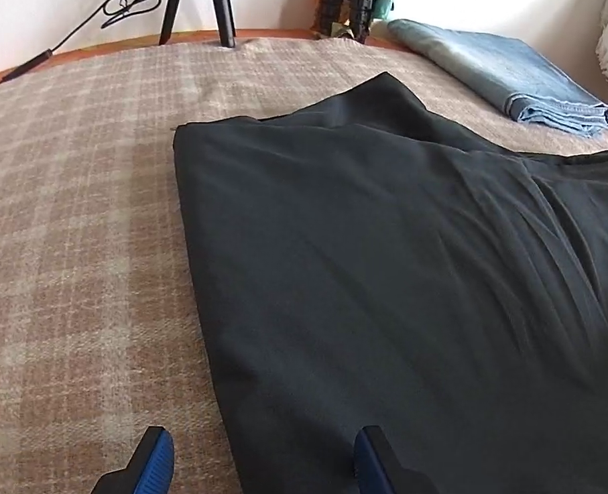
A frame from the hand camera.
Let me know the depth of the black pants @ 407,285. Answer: I'd estimate 17.8 cm.
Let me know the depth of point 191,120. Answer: I'd estimate 28.2 cm.
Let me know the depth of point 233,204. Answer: I'd estimate 18.8 cm.
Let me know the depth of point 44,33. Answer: I'd estimate 43.2 cm.
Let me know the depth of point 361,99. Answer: I'd estimate 27.6 cm.
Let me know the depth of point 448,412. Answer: I'd estimate 13.7 cm.
